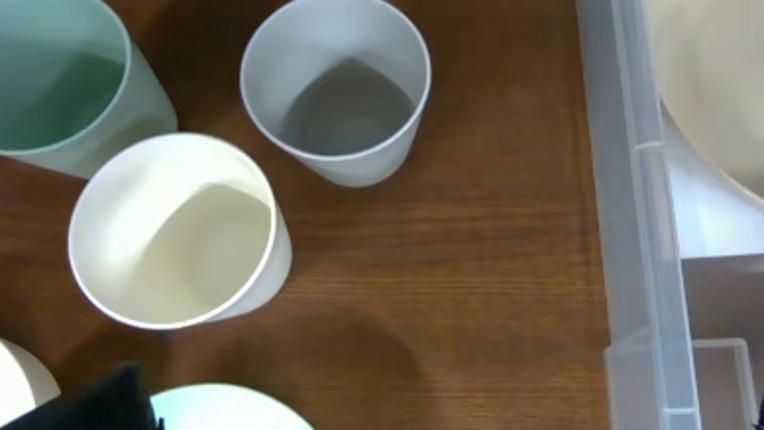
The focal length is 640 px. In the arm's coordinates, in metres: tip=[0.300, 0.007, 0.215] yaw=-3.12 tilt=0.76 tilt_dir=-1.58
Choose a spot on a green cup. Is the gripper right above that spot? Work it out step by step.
Green cup: at (46, 91)
Spot straight below the gripper: (448, 380)
Offset right in the image ≈ -0.200 m
Offset up in the image ≈ 0.132 m
Image right, in the arm's axes = (cos(yaw), sin(yaw)) = (cos(-3.12), sin(-3.12)) = (-1.000, -0.022)
Image up, in the arm's axes = (-sin(yaw), cos(yaw)) = (0.022, -1.000)
Move = offset right × image right + offset up × image up = -0.200 × (-1.000, -0.022) + 0.132 × (0.022, -1.000) = (0.203, -0.128) m
Target = tip + move = (0.300, 0.007) + (0.203, -0.128) = (0.503, -0.121) m
Length of the move = √(0.203² + (-0.128)²) = 0.240 m
Lined up (within 0.02 m)? 0.240 ≥ 0.02, so no
